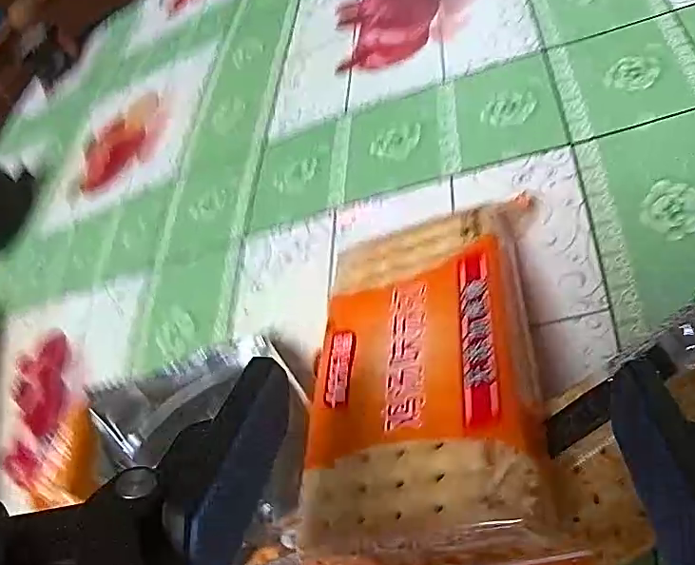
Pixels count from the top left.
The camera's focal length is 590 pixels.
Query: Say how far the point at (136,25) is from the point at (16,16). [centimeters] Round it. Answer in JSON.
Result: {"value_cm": 14}
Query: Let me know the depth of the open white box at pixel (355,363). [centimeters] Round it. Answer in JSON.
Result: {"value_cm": null}
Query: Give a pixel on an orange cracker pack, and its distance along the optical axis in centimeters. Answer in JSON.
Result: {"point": [429, 394], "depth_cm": 14}
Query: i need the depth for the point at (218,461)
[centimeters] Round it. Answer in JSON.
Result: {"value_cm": 9}
